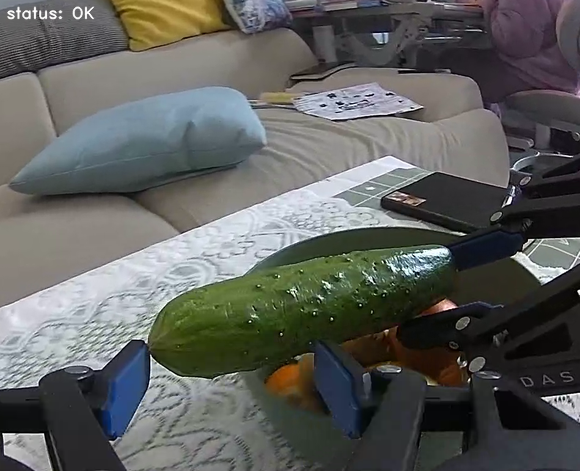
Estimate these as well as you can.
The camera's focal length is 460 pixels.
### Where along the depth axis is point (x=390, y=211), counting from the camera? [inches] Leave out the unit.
23.0

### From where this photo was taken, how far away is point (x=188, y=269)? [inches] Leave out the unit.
19.3

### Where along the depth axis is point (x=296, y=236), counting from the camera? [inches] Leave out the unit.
21.2

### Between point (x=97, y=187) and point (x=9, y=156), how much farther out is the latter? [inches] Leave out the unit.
10.7

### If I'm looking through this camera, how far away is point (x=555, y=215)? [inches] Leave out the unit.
7.3

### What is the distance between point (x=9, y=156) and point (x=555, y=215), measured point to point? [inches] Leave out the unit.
46.8

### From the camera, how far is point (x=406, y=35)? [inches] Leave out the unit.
60.4

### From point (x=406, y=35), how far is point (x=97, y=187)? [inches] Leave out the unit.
50.7

